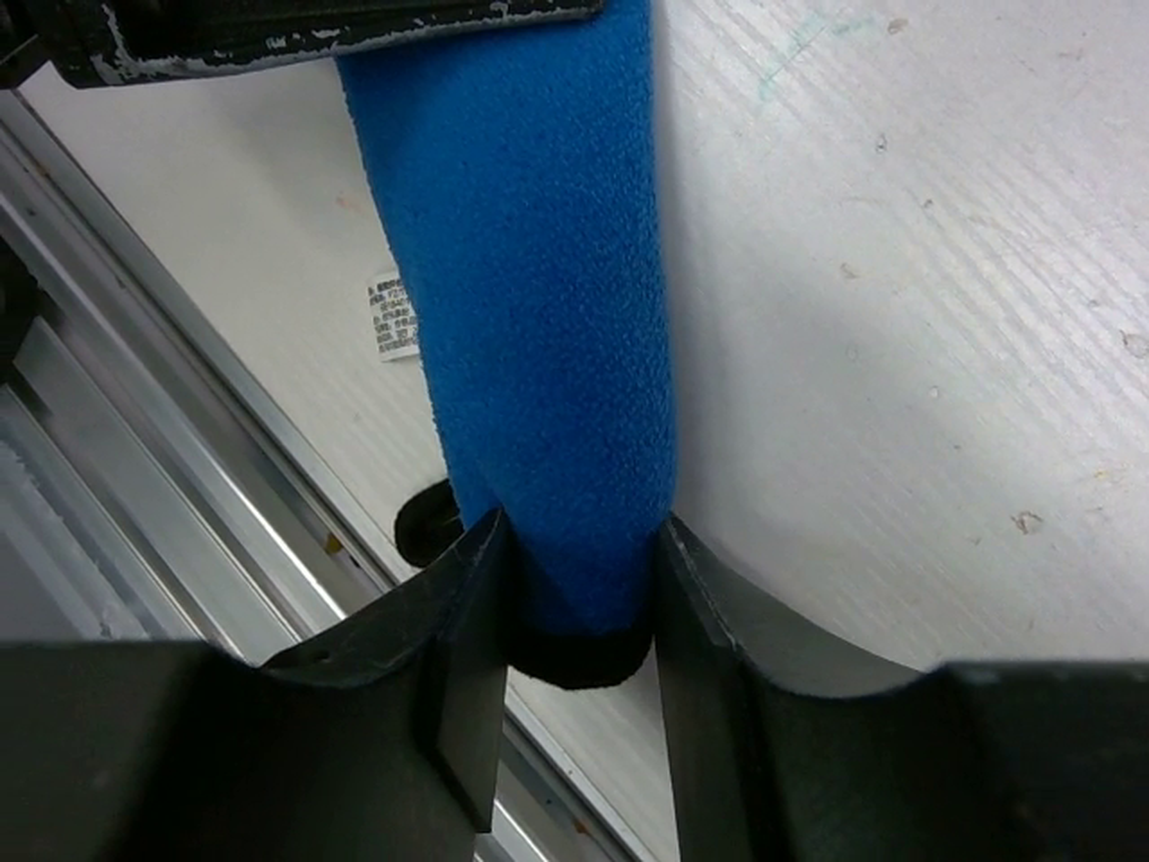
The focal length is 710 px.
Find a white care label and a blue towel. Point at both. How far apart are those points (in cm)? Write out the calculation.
White care label: at (397, 331), depth: about 17.5 cm
Blue towel: at (508, 139), depth: about 12.6 cm
Difference in the image plane: about 4.2 cm
Depth difference = 17.5 - 12.6 = 4.9 cm
Total distance = sqrt(difference in the image plane^2 + depth difference^2) = sqrt(4.2^2 + 4.9^2) = 6.5 cm
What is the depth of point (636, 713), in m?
0.167
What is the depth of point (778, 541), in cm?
14.8
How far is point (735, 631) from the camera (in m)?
0.085
